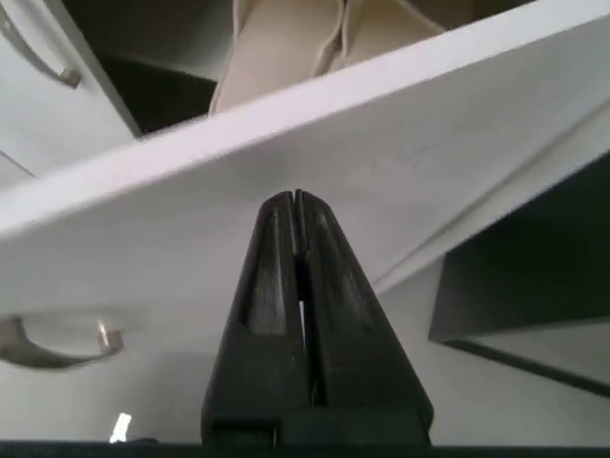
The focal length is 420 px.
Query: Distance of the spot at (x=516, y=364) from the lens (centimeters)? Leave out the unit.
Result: 91.8
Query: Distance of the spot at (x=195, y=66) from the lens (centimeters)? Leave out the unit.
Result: 37.7
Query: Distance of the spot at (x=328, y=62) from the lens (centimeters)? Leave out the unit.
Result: 37.2
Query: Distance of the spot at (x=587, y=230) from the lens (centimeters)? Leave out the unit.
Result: 49.1
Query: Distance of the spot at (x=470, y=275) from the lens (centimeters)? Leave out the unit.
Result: 78.0
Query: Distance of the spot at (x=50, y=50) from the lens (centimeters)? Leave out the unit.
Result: 26.4
